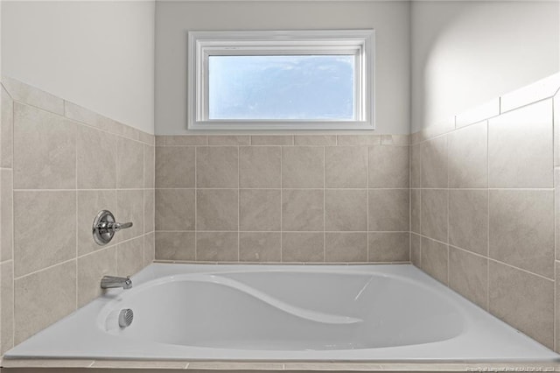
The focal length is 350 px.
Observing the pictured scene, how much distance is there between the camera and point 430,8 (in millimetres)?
1831

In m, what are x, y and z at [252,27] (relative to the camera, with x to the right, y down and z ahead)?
(-0.17, -0.97, 2.14)

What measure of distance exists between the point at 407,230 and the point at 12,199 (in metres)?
1.93

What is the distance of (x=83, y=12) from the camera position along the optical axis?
1.41 m

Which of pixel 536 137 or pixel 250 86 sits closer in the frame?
pixel 536 137

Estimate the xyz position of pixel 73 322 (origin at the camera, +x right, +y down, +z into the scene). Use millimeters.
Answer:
(-707, 465, 1193)

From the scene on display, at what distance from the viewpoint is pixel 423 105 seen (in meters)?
1.94

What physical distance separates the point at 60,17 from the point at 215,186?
1.14 metres

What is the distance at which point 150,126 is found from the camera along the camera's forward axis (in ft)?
6.87

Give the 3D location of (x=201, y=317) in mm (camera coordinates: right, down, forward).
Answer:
(-417, 697, 1860)

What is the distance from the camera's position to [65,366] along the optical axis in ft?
2.99

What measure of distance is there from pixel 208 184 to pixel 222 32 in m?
0.93

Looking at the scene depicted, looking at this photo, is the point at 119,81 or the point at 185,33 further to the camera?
the point at 185,33

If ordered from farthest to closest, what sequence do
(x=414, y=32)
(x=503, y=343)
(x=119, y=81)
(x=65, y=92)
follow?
(x=414, y=32) → (x=119, y=81) → (x=65, y=92) → (x=503, y=343)

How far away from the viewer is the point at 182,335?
5.90 ft

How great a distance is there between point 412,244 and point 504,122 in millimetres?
1067

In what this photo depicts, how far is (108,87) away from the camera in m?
1.60

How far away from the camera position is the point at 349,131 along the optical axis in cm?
213

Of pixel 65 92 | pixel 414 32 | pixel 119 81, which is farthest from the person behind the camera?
pixel 414 32

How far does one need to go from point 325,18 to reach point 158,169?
1378 millimetres

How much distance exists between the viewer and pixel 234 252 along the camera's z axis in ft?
7.04

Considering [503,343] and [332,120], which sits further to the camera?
[332,120]

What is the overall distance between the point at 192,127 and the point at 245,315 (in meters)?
1.15
